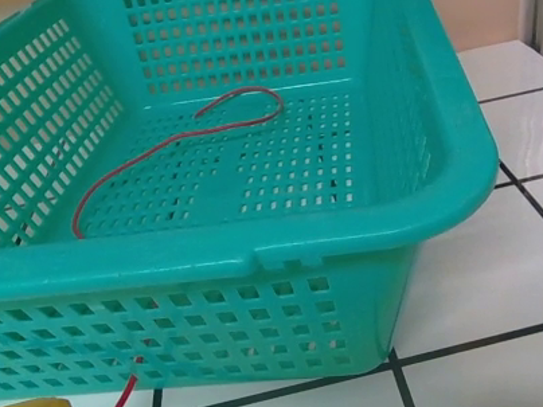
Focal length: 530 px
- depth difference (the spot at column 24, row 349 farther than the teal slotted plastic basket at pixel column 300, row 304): 3.0 cm
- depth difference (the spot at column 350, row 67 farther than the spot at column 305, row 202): 11.0 cm
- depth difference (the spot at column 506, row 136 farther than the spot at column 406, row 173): 12.2 cm
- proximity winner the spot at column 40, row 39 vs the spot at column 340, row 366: The spot at column 340, row 366
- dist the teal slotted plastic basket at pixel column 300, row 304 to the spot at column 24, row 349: 10.1 cm
